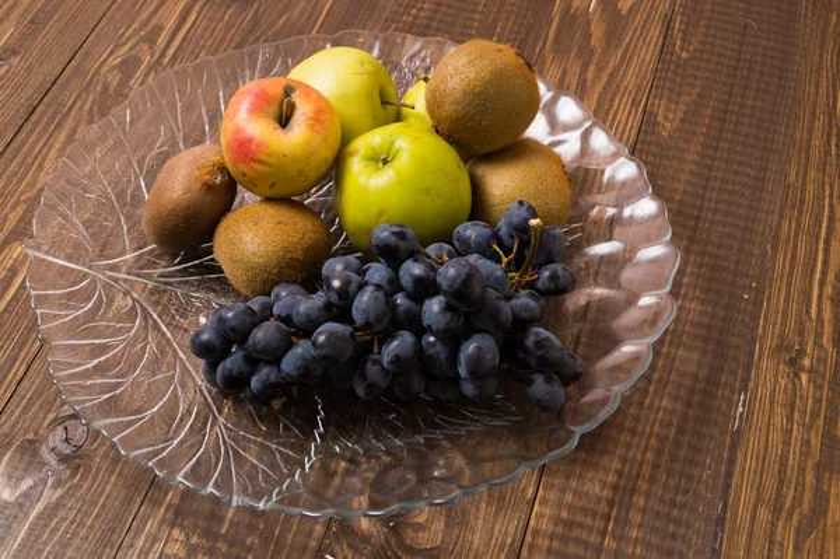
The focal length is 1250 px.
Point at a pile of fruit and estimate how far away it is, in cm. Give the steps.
Location: (391, 229)
Edges: (143, 216), (563, 241)
Apparent size = sqrt((563 - 143)^2 + (241 - 216)^2) = 421 px
Real size ≈ 21.5 cm
Distance = focal length * real size / apparent size = 1250 * 21.5 / 421 = 63.8 cm
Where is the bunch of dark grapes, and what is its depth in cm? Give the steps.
Location: (406, 321)
Edges: (193, 352), (571, 287)
Apparent size = sqrt((571 - 193)^2 + (352 - 287)^2) = 384 px
Real size ≈ 17.9 cm
Distance = focal length * real size / apparent size = 1250 * 17.9 / 384 = 58.3 cm
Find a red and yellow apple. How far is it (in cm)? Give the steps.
Location: (279, 136)
Edges: (266, 77), (293, 195)
Apparent size = sqrt((293 - 266)^2 + (195 - 77)^2) = 121 px
Real size ≈ 6.2 cm
Distance = focal length * real size / apparent size = 1250 * 6.2 / 121 = 64.0 cm
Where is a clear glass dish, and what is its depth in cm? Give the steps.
Location: (333, 435)
Edges: (31, 294), (664, 328)
Apparent size = sqrt((664 - 31)^2 + (328 - 294)^2) = 634 px
Real size ≈ 32.2 cm
Distance = focal length * real size / apparent size = 1250 * 32.2 / 634 = 63.5 cm
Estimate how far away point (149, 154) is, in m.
0.71
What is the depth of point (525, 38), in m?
0.83
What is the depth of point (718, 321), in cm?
70.0
